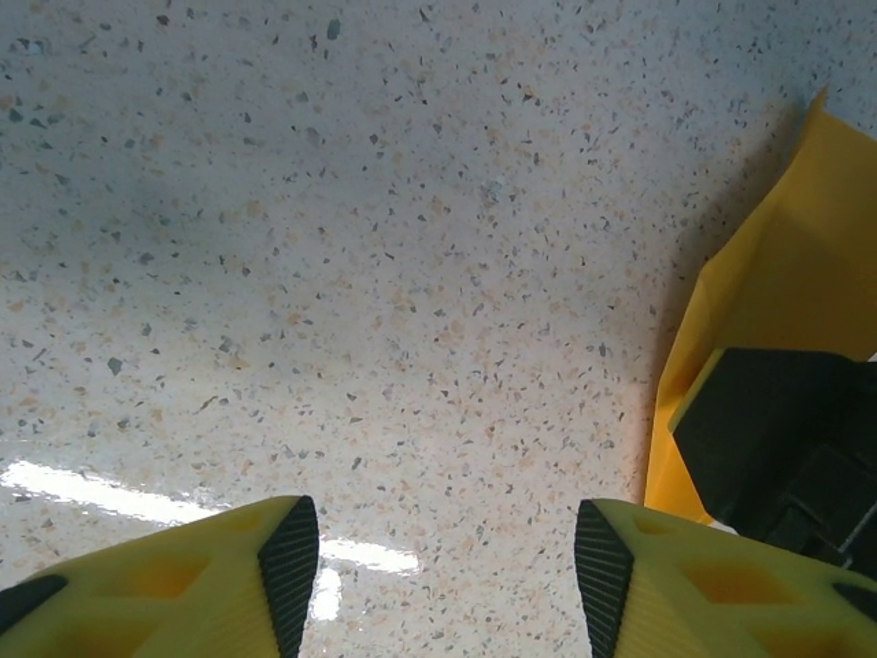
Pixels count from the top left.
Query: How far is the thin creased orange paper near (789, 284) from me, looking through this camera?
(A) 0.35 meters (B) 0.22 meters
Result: (B)
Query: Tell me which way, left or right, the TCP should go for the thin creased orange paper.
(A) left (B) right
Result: (B)
